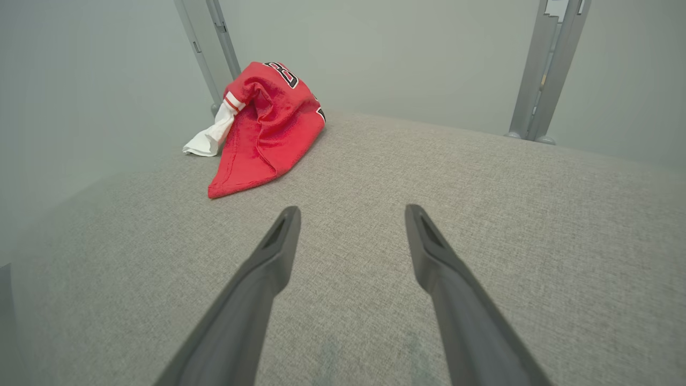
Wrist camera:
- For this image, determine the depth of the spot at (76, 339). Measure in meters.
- About 0.196 m.
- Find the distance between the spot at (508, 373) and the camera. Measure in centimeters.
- About 5.3 cm.
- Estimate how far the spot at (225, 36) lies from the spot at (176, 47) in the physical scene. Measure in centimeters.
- About 18.9 cm.
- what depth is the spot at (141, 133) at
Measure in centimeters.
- About 85.0 cm.
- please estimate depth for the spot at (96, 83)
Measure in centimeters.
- About 71.9 cm.
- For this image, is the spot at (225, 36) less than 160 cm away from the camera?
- Yes.
